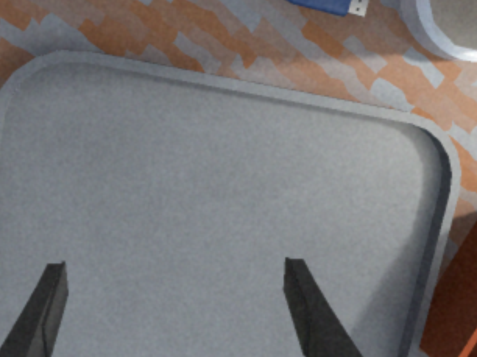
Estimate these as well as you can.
shift to point the gripper at pixel (156, 276) (centimetres) = 1.1 to the left, 10.8 down
the tray near (197, 253) distance from fingertips (centimetres) = 17.8
fingertip plane to pixel (156, 276) (centimetres) = 14.4
